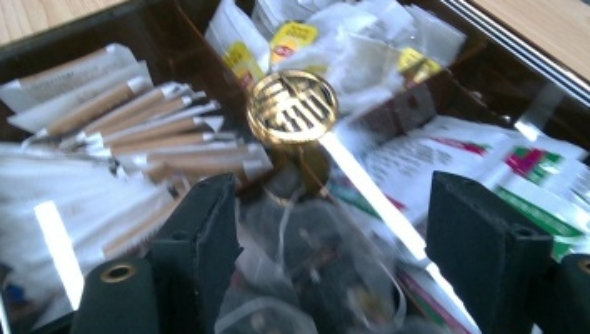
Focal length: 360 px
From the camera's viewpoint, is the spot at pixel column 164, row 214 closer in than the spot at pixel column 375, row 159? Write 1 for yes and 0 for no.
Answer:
1
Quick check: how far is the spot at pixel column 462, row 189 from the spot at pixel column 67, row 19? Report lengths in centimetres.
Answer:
31.8 cm
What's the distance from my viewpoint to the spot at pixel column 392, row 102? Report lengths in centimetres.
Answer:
17.4 cm
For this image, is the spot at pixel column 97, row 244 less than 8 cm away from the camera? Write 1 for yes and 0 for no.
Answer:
0
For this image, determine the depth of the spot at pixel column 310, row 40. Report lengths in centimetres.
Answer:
19.4 cm
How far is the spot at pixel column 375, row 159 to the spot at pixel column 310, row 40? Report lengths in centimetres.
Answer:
7.2 cm
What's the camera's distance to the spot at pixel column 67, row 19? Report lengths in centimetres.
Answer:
28.4 cm
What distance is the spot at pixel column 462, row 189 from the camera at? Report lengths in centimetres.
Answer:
8.4 cm
